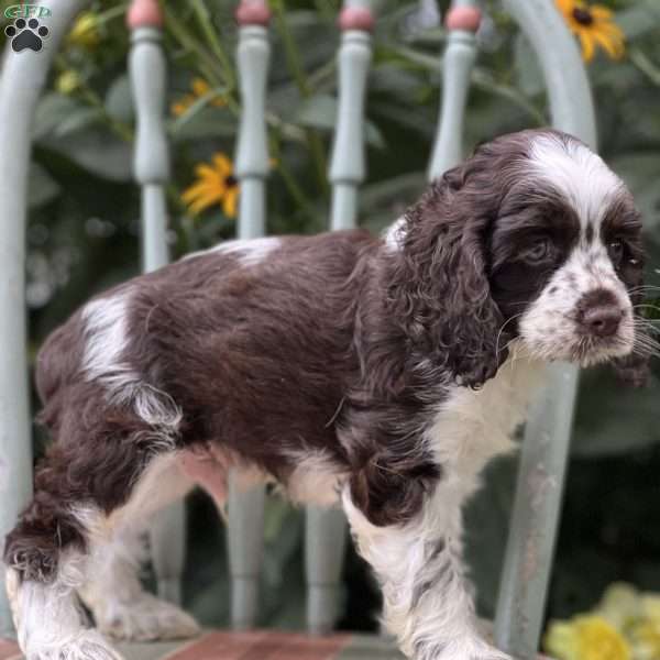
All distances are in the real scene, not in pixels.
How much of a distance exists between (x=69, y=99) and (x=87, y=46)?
0.63 feet

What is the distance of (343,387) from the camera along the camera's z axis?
5.30ft

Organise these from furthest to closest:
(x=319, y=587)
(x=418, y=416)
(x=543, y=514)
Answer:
1. (x=319, y=587)
2. (x=543, y=514)
3. (x=418, y=416)

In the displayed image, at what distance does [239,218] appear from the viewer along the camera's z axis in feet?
7.28

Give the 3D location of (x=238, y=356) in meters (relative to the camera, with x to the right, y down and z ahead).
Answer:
(-0.15, 0.04, 1.66)

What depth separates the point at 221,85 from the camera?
249 cm

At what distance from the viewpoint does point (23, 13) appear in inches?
79.4

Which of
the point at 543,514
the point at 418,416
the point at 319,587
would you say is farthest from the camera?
the point at 319,587

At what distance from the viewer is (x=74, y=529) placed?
5.44 ft

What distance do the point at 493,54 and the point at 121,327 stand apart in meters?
1.53

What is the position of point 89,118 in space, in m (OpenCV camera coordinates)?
(-0.58, -0.51, 2.47)

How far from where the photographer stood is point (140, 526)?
81.4 inches

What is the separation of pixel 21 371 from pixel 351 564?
1323mm

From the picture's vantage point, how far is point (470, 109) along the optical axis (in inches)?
108

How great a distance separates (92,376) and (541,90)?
120cm

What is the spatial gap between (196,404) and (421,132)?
1363 mm

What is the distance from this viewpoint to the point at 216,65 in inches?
100

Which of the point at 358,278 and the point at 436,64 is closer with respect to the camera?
the point at 358,278

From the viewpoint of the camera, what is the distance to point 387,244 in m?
1.64

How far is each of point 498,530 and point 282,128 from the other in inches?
43.7

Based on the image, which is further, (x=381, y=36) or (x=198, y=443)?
(x=381, y=36)

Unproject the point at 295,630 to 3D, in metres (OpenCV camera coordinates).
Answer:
(-0.08, 0.73, 2.50)

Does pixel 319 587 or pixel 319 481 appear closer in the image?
pixel 319 481
